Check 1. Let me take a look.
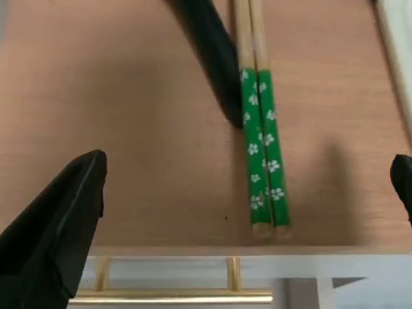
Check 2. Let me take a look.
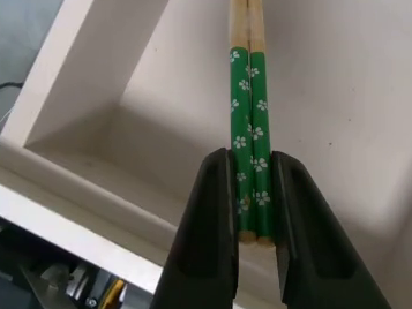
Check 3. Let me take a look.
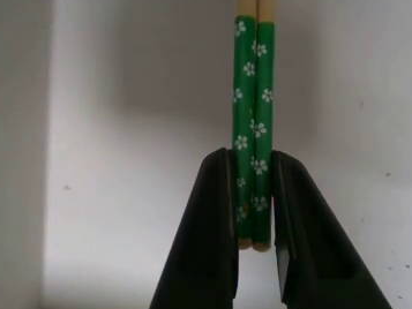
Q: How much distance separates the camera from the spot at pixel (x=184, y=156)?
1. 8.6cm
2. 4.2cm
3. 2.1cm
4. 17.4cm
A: 4
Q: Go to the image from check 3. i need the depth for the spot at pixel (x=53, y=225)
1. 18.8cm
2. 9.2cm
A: 1
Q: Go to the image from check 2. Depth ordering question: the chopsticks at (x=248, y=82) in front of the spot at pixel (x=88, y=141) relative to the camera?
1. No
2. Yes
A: 2
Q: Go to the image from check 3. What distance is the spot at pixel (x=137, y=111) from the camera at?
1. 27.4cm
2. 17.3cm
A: 2
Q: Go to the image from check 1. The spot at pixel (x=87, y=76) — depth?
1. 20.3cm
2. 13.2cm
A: 1
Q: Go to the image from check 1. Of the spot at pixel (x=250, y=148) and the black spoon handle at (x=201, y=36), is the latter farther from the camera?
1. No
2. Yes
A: 2
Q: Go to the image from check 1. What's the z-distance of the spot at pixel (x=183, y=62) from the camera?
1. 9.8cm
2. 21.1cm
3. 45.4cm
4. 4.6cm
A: 2
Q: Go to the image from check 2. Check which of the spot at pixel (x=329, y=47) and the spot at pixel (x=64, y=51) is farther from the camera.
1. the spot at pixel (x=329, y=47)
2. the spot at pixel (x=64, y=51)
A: 1
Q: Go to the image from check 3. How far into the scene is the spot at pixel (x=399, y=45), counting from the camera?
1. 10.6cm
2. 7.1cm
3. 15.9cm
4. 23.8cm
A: 3
